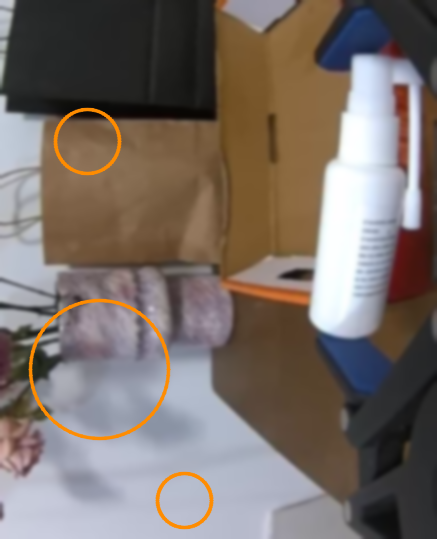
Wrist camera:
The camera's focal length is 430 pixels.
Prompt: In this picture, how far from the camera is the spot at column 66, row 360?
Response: Roughly 53.3 centimeters.

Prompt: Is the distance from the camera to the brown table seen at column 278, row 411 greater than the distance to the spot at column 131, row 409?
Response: No

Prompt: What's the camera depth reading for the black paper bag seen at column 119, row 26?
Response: 49.2 centimeters, roughly.

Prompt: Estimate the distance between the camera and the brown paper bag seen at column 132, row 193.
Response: Depth: 57.7 centimeters.

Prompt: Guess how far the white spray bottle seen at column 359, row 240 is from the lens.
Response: Somewhere near 12.9 centimeters.

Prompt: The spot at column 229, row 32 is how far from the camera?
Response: That's 44.9 centimeters.

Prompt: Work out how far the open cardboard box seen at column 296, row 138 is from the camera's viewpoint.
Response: I'd estimate 43.2 centimeters.

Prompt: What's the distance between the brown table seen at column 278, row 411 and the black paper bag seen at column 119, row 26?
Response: Around 53.8 centimeters.

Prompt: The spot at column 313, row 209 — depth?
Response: Around 41.4 centimeters.

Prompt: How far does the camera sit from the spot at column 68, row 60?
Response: I'd say 48.0 centimeters.

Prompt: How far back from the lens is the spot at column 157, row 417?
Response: The spot at column 157, row 417 sits about 71.1 centimeters away.

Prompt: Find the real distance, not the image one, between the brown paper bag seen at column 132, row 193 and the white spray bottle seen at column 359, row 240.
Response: Looks like 48.7 centimeters.

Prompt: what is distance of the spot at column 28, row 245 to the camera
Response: Estimated at 59.5 centimeters.

